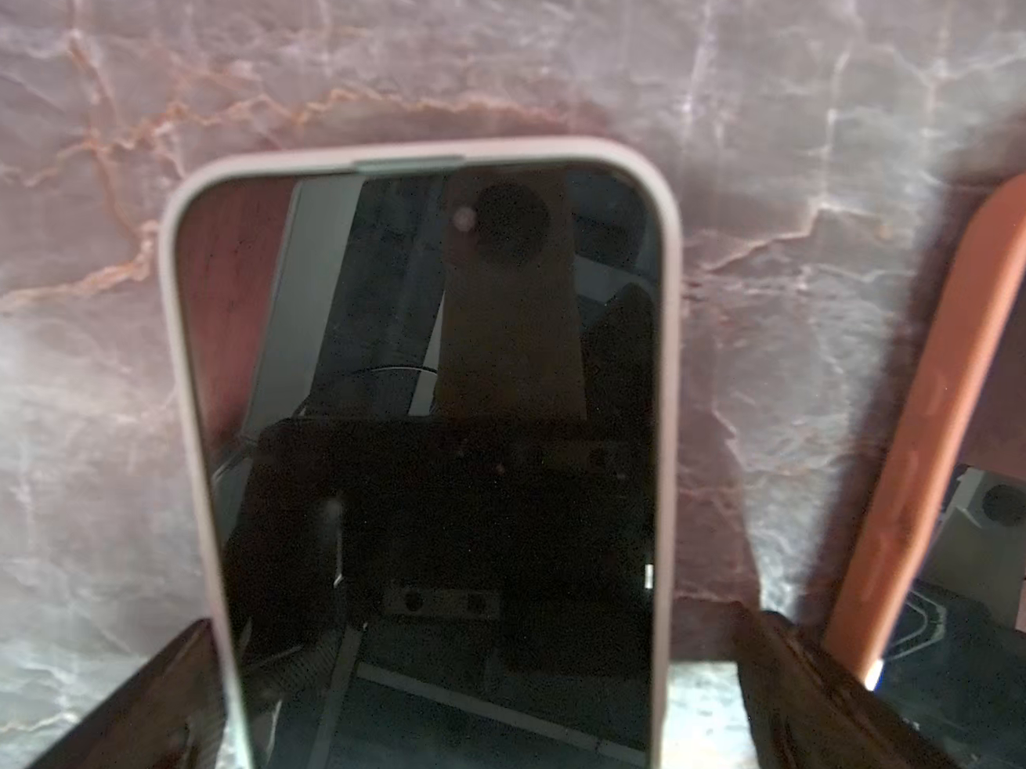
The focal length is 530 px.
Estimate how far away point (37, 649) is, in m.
0.100
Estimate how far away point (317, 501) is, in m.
0.086
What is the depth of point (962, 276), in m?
0.081
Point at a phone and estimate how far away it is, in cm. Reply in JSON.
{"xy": [426, 303], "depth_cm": 7.9}
